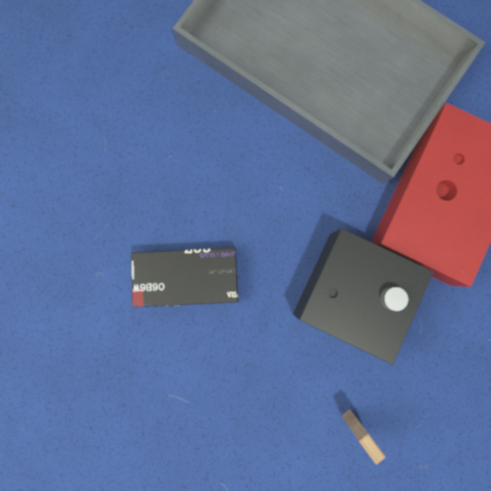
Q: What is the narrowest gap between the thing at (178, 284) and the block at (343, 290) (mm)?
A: 52 millimetres
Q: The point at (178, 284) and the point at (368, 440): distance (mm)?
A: 199 millimetres
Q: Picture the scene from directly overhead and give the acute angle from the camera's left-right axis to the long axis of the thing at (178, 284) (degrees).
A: 3°
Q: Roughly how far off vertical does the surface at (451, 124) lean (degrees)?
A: 90°
